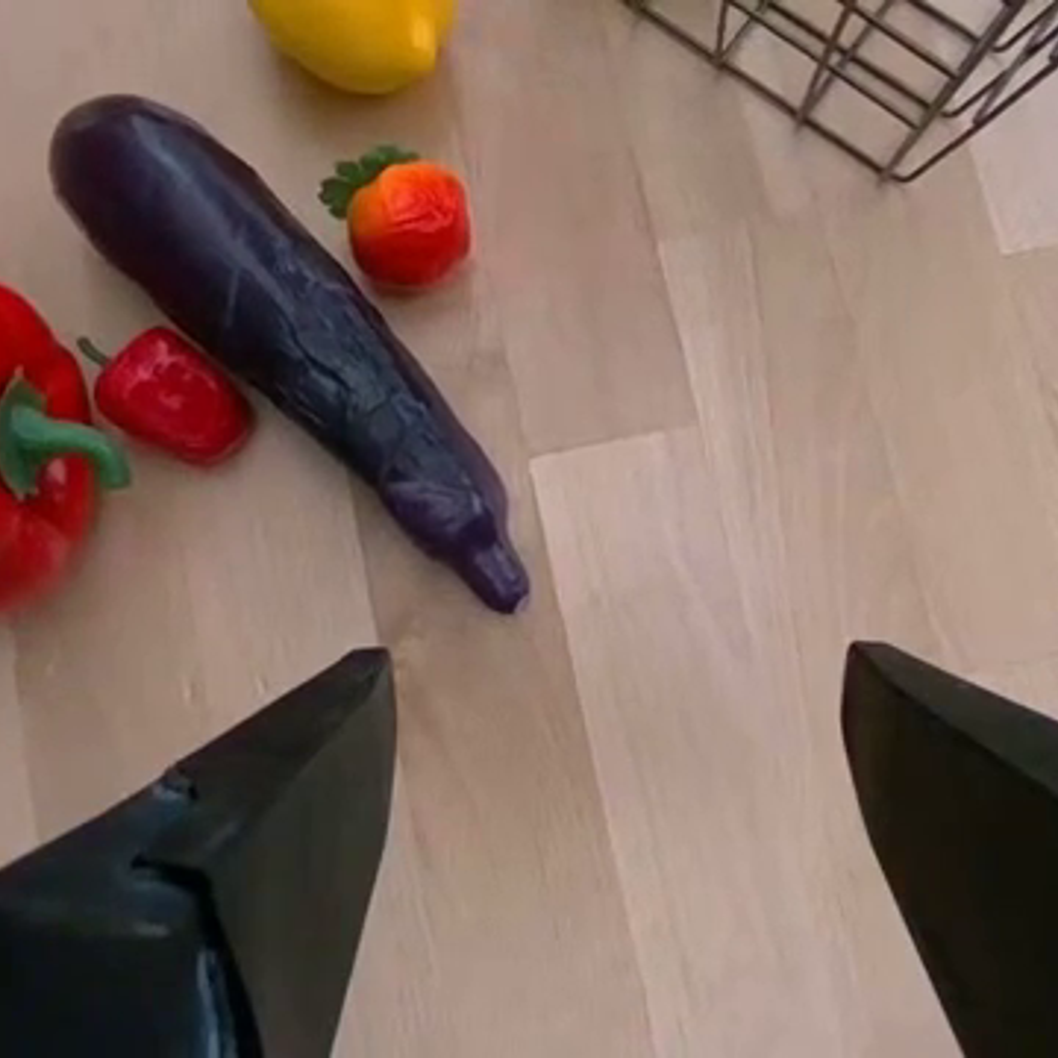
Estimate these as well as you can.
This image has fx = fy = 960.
If someone accidentally deleted half the image and the purple eggplant vanished, which half went, right or left? left
Moving the purple eggplant away from the photo's centre by pushing: which side is the pusher on, right or left? right
